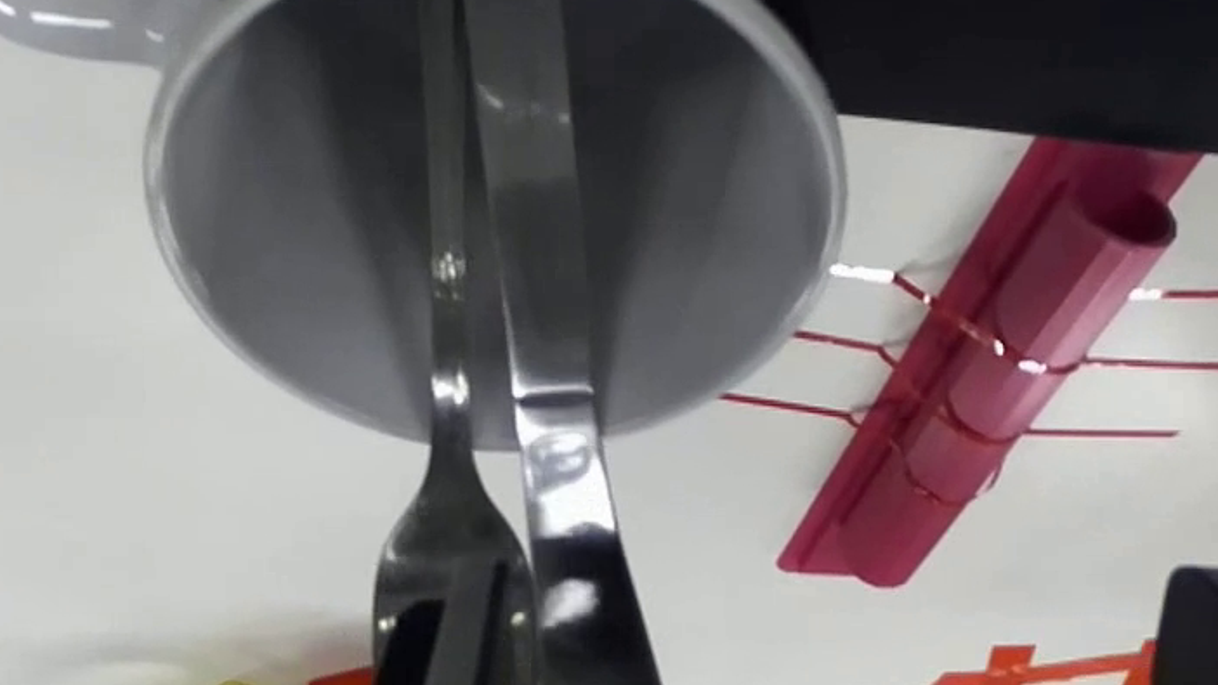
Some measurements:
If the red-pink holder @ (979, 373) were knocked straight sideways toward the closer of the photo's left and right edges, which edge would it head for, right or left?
right
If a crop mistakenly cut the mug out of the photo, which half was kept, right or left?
right
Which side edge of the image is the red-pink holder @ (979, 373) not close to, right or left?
left
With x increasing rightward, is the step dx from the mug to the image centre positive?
yes
